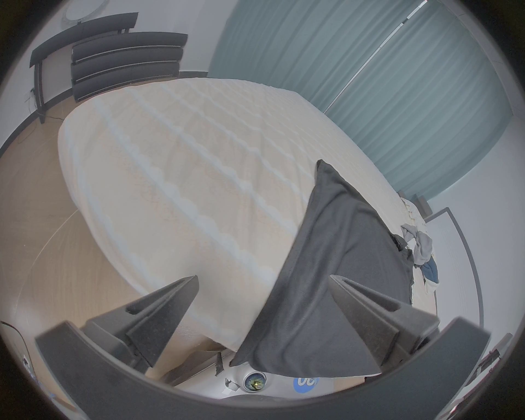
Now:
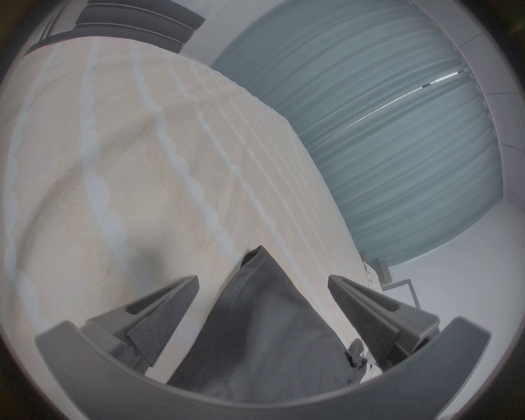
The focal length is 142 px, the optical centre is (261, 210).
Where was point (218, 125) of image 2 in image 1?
[277, 116]
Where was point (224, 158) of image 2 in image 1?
[289, 129]
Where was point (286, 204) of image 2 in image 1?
[322, 146]
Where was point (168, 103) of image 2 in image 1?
[257, 111]
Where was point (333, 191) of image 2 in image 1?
[356, 140]
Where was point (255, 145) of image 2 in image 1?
[294, 120]
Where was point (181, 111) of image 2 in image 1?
[263, 113]
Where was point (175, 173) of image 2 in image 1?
[282, 136]
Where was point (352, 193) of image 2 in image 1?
[373, 137]
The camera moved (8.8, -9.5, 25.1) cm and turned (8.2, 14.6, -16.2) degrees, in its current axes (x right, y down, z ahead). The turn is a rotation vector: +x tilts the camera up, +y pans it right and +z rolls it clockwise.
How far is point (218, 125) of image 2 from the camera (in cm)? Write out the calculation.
Same point in image 1: (277, 116)
Lens distortion: too large to triangulate
Depth by eye ≈ 21.0 cm
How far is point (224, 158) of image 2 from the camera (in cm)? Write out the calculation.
Same point in image 1: (289, 129)
Lens distortion: too large to triangulate
Depth by eye ≈ 18.6 cm
